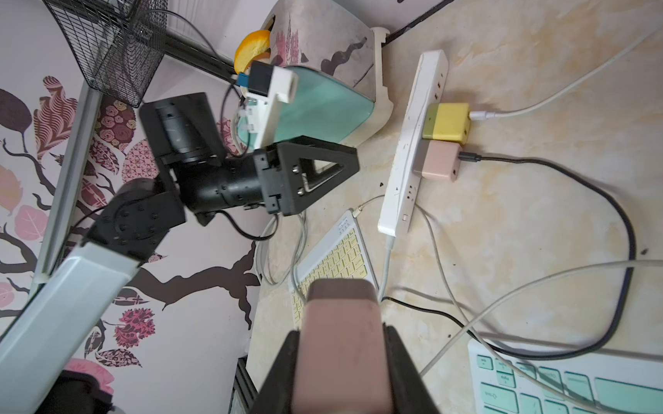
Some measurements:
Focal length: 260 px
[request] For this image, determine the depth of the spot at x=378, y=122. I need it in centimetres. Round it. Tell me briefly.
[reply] Looks like 40 cm.
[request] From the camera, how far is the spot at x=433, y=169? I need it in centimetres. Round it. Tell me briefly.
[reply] About 31 cm from the camera.
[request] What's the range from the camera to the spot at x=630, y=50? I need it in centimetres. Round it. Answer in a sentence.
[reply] I'd say 20 cm.
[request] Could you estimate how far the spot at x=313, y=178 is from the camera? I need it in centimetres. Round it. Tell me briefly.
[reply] Around 29 cm.
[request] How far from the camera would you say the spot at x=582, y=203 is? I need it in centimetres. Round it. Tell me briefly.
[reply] Looks like 21 cm.
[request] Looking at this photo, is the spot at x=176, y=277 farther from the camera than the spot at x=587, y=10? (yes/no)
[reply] yes
